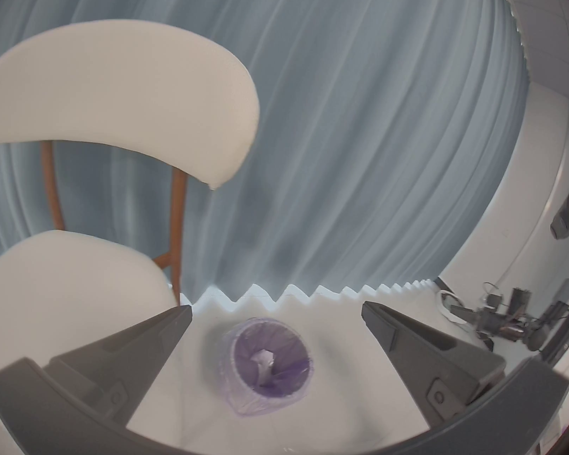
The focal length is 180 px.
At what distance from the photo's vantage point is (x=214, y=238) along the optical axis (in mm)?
580

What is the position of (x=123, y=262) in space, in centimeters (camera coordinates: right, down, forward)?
(-28.4, 6.7, 25.5)

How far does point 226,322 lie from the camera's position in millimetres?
706

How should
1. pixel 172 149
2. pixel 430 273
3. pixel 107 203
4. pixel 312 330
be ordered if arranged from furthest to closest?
pixel 430 273, pixel 312 330, pixel 107 203, pixel 172 149

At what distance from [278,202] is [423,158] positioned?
0.657 meters

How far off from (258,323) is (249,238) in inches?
10.73

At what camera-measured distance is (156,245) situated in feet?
1.623

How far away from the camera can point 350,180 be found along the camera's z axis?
54.1 centimetres

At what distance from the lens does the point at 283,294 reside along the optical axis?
3.173ft

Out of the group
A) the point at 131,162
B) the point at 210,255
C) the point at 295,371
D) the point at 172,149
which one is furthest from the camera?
the point at 210,255

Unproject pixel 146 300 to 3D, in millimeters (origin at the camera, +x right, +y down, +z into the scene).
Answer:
(-217, 120, 237)

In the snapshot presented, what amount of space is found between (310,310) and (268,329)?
46.9cm

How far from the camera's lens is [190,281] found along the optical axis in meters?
0.619

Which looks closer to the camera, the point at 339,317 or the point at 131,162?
the point at 131,162

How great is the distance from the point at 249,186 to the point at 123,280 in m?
0.394

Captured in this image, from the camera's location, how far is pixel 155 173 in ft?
1.224

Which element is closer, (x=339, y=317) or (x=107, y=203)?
(x=107, y=203)

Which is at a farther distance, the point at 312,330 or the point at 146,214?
the point at 312,330

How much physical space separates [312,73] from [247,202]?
1.290ft

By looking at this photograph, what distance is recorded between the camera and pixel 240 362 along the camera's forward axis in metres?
0.461

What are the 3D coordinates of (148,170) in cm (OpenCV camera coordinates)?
(-32.0, -13.2, 35.5)

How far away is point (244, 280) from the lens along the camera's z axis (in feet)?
2.290

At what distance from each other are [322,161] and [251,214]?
0.920 ft
